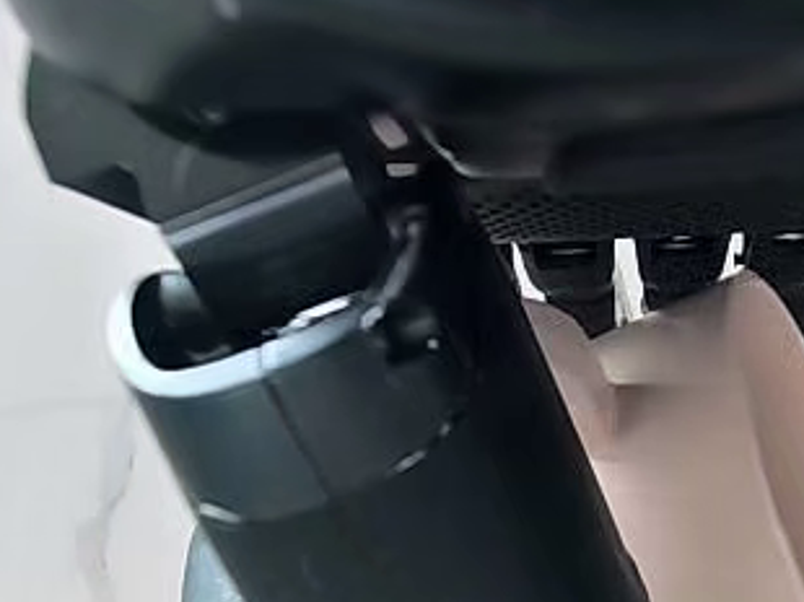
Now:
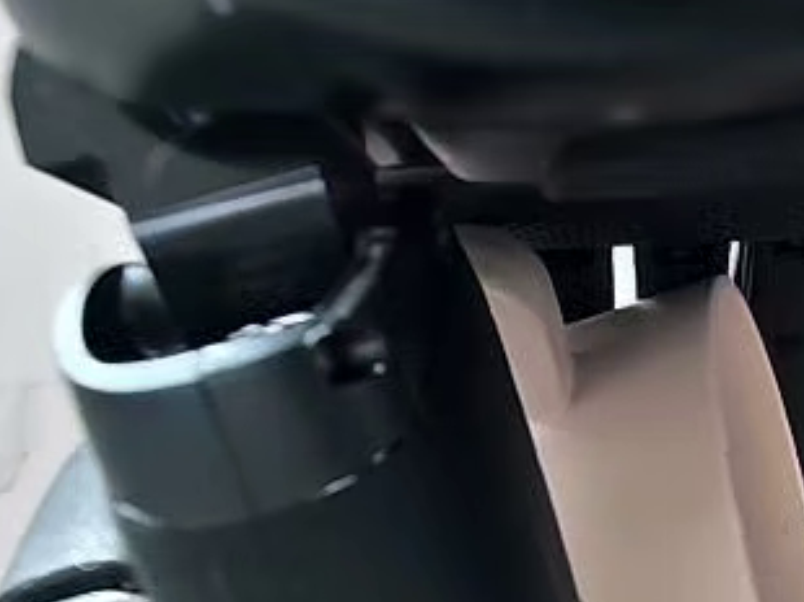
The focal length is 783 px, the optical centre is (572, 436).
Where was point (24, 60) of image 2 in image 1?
on the gripper
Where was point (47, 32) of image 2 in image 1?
on the gripper
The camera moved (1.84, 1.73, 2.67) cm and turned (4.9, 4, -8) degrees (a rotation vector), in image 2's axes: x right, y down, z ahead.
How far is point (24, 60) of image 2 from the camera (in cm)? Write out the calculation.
Same point in image 1: it moves with the camera, so can't triangulate
Estimated depth ≈ 6.1 cm
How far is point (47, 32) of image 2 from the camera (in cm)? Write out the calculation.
Same point in image 1: it moves with the camera, so can't triangulate
Estimated depth ≈ 5.5 cm
